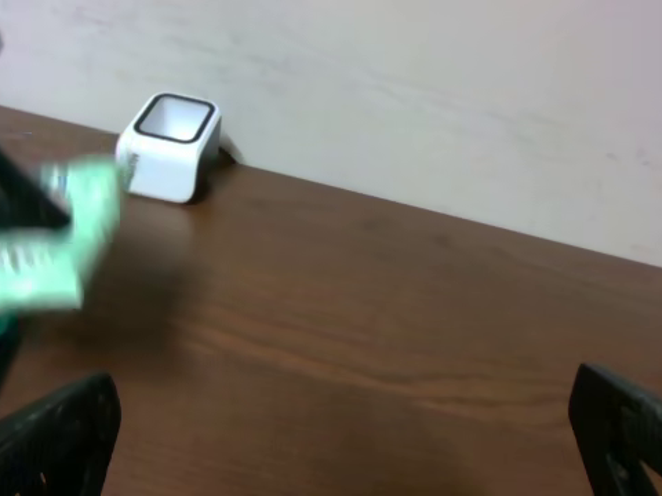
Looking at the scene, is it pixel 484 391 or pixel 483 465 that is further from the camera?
pixel 484 391

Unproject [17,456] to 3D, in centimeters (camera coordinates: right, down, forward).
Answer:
(-4.6, 3.0, 6.5)

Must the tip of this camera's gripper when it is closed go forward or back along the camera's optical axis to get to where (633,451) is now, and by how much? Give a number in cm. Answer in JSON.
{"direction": "back", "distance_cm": 1.9}

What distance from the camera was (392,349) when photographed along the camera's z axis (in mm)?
359

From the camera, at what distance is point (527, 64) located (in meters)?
0.51

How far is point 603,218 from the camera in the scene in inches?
22.97

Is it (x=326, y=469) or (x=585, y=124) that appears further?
(x=585, y=124)

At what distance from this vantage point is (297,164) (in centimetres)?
60.4

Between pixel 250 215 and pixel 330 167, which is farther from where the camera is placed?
pixel 330 167

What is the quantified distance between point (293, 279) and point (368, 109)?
25.8 cm

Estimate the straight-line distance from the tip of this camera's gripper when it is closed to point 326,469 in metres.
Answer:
0.19

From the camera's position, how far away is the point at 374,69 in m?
0.53

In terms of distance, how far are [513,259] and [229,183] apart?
358mm

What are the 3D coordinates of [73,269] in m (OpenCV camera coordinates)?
(-0.128, 0.011, 0.223)

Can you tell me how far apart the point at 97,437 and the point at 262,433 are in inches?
8.01

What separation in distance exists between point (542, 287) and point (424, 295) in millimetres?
157

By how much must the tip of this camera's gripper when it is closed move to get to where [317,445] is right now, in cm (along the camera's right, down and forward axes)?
(-0.9, 8.6, 17.7)

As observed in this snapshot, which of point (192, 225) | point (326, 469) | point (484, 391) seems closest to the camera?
point (326, 469)

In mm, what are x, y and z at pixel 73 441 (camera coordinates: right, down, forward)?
(-44, 33, 77)

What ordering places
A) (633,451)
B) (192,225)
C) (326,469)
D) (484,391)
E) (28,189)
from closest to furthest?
(633,451) → (28,189) → (326,469) → (484,391) → (192,225)

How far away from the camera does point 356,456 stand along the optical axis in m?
0.27

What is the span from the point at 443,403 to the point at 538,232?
0.37m

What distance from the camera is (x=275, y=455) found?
0.26 metres

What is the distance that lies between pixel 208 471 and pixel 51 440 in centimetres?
19.8

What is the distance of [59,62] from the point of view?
0.58 m

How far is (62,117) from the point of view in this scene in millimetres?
617

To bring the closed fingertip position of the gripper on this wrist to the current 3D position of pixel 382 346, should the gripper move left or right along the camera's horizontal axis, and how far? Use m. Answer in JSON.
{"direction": "right", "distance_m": 0.041}
